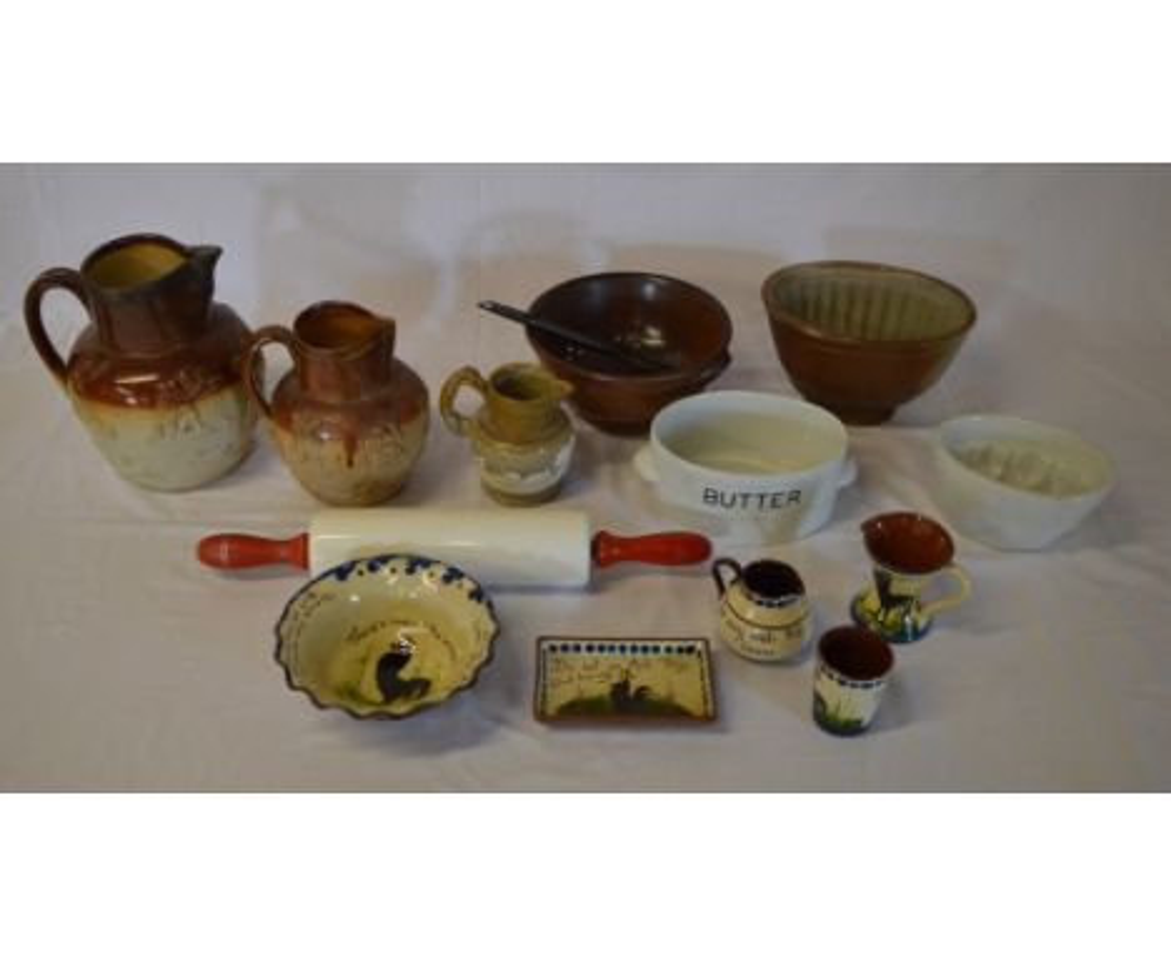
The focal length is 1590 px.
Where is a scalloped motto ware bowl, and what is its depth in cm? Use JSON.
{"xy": [386, 636], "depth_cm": 123.7}
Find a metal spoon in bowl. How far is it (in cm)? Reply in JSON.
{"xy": [574, 336], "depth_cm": 143.4}
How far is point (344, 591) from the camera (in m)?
1.24
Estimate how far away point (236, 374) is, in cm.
134.0
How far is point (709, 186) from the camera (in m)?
1.67
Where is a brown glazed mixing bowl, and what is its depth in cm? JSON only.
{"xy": [864, 334], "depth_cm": 154.2}
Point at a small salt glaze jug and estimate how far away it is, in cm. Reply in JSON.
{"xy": [153, 361], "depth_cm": 129.9}
